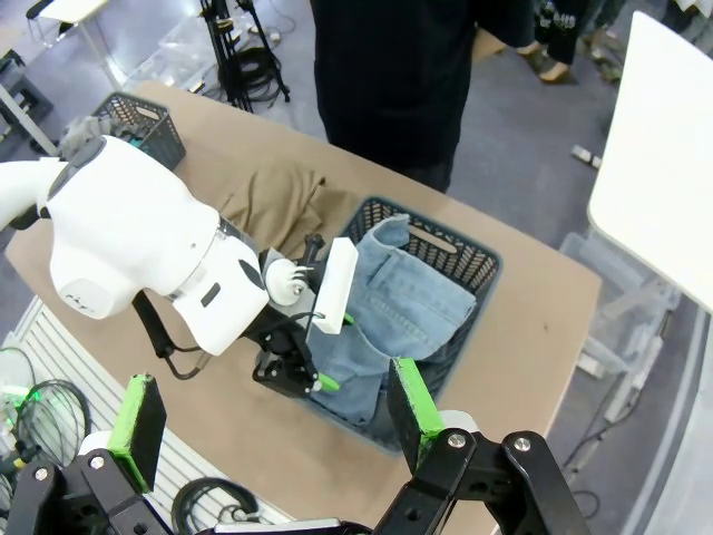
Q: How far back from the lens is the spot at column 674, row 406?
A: Its depth is about 49.8 in.
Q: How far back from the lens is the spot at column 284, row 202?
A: Its depth is about 26.5 in.
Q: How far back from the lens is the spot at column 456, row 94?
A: Its depth is about 25.8 in.
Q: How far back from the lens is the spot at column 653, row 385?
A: Its depth is about 52.4 in.
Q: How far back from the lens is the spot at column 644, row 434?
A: Its depth is about 49.5 in.
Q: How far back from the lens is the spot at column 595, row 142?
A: Its depth is about 66.9 in.
